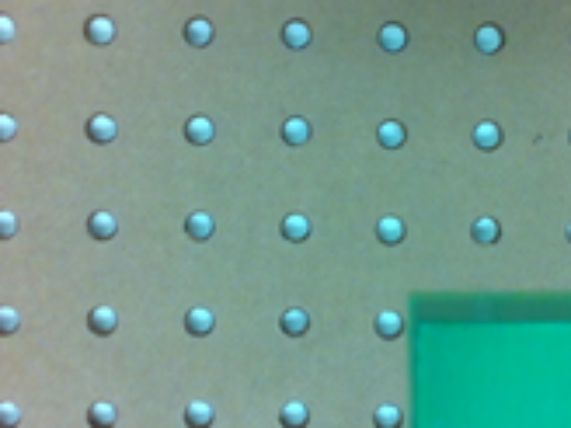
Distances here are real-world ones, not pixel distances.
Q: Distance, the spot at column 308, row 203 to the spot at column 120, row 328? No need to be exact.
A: 6 cm
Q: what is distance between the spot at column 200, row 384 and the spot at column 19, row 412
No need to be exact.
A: 5 cm
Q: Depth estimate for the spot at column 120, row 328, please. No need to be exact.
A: 29 cm
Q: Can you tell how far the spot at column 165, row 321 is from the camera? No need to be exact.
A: 29 cm
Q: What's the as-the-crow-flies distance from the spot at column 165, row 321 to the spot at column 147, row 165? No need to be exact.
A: 4 cm
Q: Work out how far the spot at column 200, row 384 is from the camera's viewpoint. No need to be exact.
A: 29 cm
